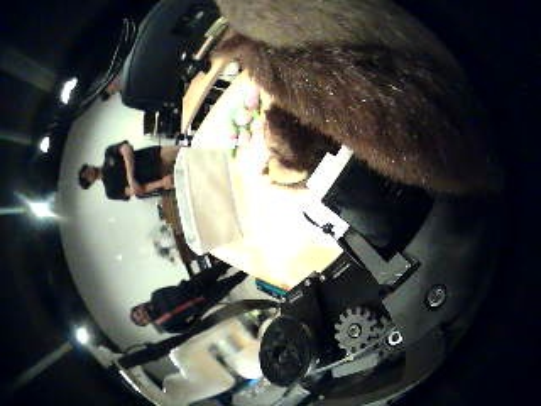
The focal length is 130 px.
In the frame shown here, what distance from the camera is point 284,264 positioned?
33.6 cm

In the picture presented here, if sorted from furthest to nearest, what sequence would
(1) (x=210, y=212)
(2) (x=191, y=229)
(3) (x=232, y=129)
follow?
(2) (x=191, y=229) → (1) (x=210, y=212) → (3) (x=232, y=129)

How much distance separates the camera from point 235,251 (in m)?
0.518

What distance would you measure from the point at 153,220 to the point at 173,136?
192.9 cm

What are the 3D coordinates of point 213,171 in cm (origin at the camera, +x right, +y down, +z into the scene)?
(-17.5, -9.3, 39.5)

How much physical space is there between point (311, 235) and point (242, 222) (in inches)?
10.08

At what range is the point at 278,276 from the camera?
1.185 ft

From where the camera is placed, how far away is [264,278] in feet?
1.349

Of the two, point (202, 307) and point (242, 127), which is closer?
point (242, 127)

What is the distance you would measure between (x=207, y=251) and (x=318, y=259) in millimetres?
310

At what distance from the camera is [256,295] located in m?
1.942

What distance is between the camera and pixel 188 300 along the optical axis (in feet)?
2.934

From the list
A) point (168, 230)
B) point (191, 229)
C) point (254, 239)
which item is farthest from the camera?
point (168, 230)

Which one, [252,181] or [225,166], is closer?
[252,181]

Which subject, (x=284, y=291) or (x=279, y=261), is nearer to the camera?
(x=279, y=261)

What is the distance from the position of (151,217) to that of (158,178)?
163.7 centimetres

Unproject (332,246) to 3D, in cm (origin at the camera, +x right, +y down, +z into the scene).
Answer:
(13.5, 9.6, 23.8)

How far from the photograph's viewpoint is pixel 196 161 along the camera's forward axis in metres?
0.357

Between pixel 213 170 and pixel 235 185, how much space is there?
0.091 metres

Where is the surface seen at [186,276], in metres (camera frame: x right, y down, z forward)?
(-1.655, 1.581, 2.097)

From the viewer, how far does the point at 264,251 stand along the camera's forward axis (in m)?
0.387

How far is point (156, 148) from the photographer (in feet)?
2.843

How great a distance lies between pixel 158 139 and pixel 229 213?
3.203 metres
